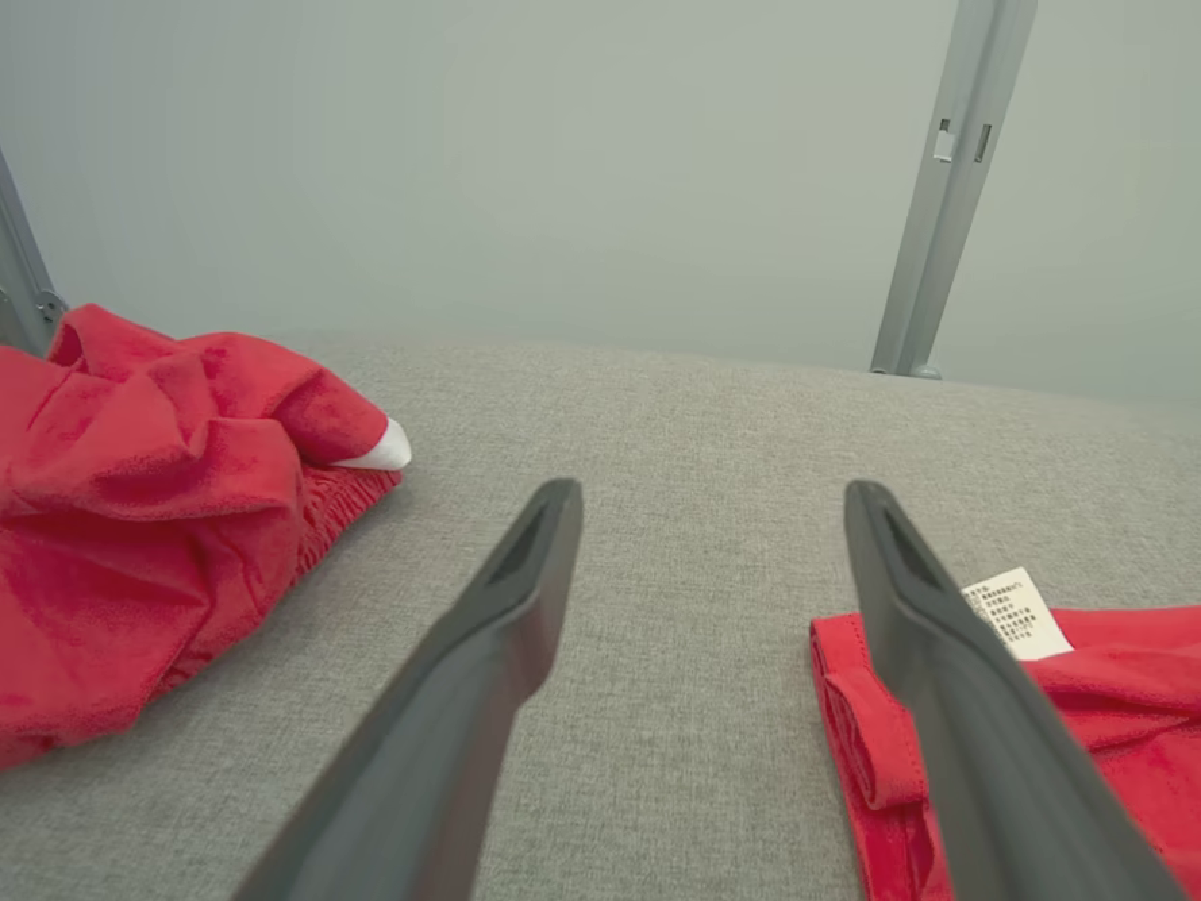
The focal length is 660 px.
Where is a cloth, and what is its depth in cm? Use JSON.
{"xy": [93, 495], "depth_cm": 15.3}
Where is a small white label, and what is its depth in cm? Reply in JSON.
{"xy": [1007, 603], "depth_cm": 22.4}
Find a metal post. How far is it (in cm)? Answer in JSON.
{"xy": [989, 38], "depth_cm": 59.7}
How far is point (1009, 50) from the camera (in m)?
0.601
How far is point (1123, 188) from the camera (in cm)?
66.4
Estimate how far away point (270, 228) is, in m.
0.711
